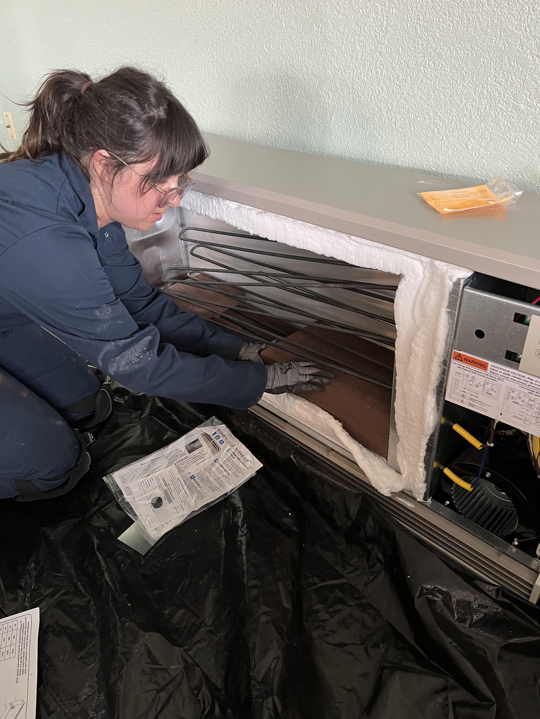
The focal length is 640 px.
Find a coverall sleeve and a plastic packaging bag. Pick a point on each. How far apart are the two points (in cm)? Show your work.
Coverall sleeve: at (159, 303), depth ≈ 143.5 cm
Plastic packaging bag: at (182, 477), depth ≈ 140.4 cm
Offset in the image plane ≈ 39.0 cm
Depth offset = 143.5 − 140.4 = 3.1 cm
Straight-line distance = √(offset in the image plane² + depth offset²) = √(39.0² + 3.1²) = 39.1 cm
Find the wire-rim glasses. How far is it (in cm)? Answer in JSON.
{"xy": [164, 193], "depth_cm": 111.4}
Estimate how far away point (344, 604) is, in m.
1.138
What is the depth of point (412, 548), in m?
1.151
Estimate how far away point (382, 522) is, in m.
1.207
